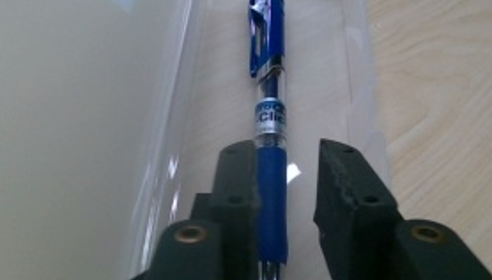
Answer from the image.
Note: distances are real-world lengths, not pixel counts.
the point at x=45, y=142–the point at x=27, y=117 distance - 0.014m
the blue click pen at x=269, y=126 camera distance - 0.120m
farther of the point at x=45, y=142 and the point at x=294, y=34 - the point at x=294, y=34
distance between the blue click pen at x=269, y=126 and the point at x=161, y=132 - 0.046m
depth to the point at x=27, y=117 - 0.143m
